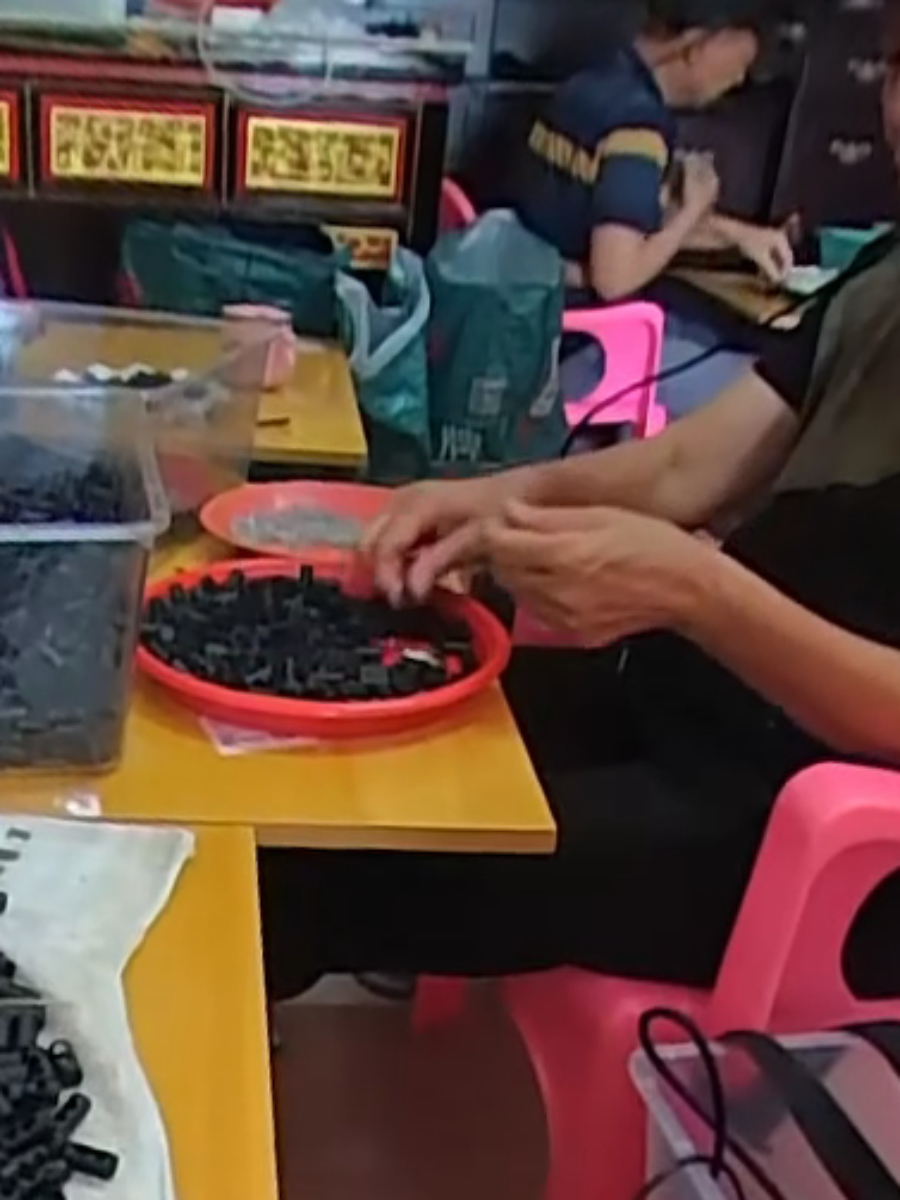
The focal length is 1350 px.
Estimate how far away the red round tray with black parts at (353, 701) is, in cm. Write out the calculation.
Endpoints: (142, 613), (508, 659)
True size ≈ 23.9 cm
Apparent size = sqrt((508 - 142)^2 + (659 - 613)^2) = 369 px
Distance = focal length * true size / apparent size = 1350 * 23.9 / 369 = 87.4 cm
